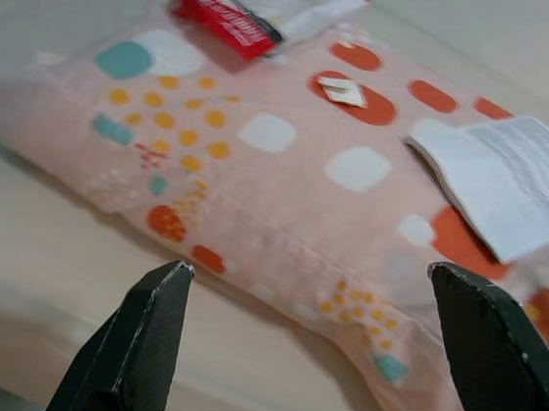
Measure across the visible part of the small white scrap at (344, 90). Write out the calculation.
Physical size ≈ 3.6 cm
Endpoints: (322, 86), (362, 95)
Apparent size = sqrt((362 - 322)^2 + (95 - 86)^2) = 41 px
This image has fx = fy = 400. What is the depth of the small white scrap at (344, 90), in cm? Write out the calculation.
Distance = focal length * physical size / apparent size = 400 * 3.6 / 41 = 35.1 cm
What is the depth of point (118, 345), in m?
0.072
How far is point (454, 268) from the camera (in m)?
0.101
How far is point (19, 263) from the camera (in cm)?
33.9
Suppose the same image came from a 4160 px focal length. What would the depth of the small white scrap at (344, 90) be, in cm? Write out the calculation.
Distance = focal length * physical size / apparent size = 4160 * 3.6 / 41 = 365.3 cm
